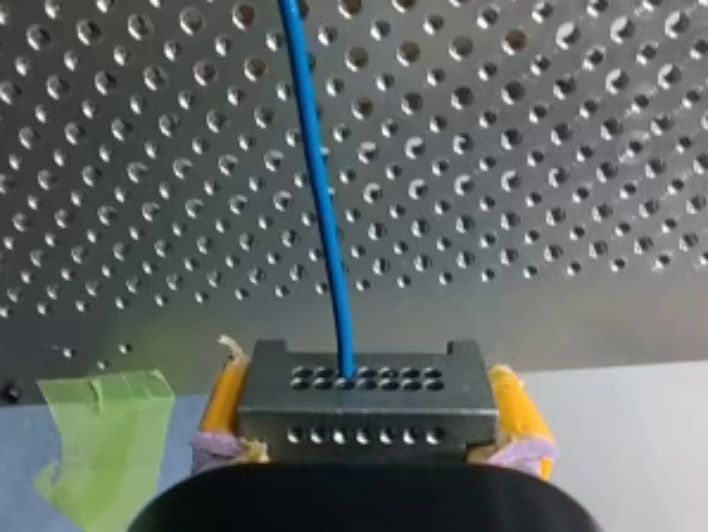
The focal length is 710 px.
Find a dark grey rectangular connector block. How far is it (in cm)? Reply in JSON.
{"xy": [409, 412], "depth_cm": 11.0}
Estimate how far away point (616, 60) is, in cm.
27.6
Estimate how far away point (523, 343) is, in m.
0.37
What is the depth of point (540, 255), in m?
0.33
